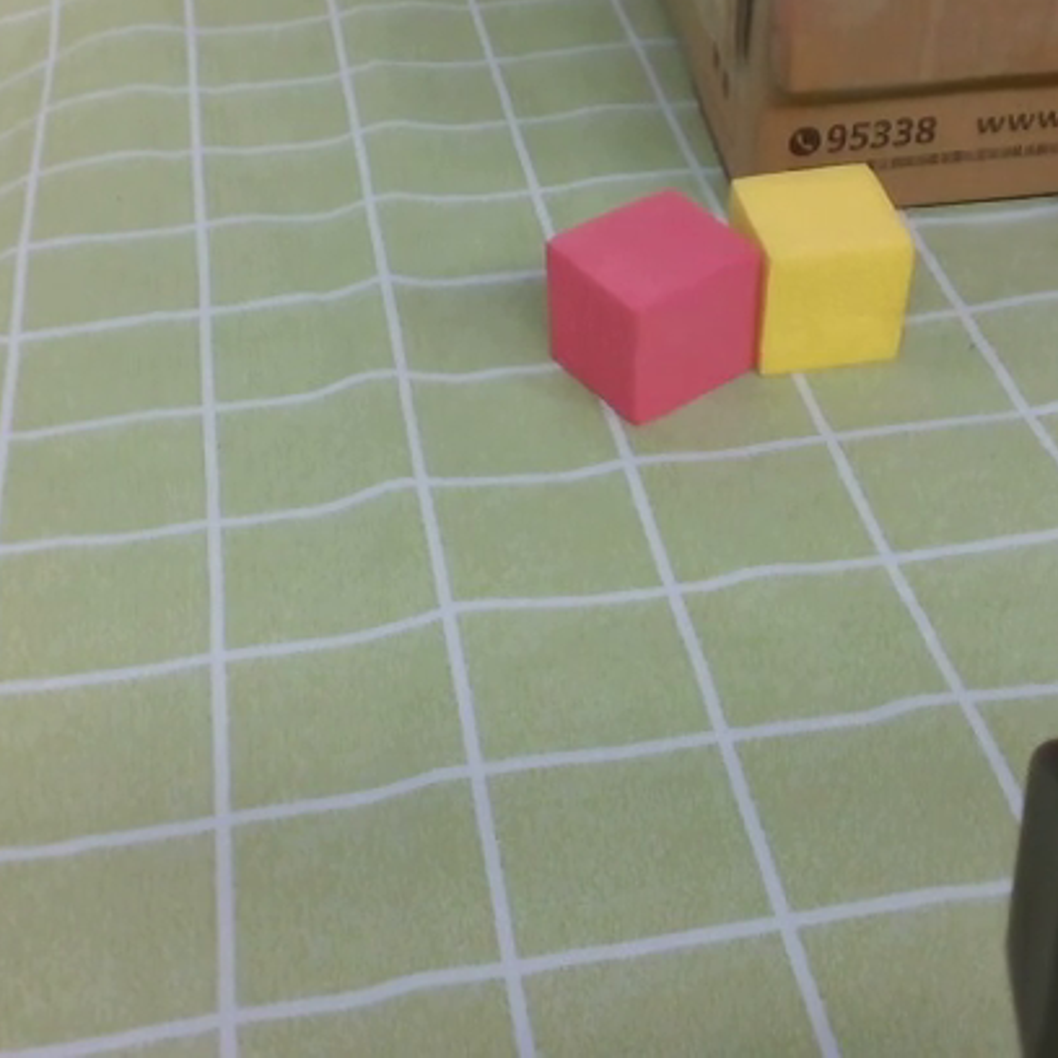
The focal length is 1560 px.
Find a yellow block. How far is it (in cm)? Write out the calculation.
Pixel: (833, 239)
Edge pixels: (813, 168), (838, 364)
Apparent size = sqrt((838 - 813)^2 + (364 - 168)^2) = 198 px
Physical size ≈ 5.0 cm
Distance from the camera = focal length * physical size / apparent size = 1560 * 5.0 / 198 = 39.4 cm
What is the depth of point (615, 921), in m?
0.282
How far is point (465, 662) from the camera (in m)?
0.328
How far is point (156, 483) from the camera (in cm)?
37.2
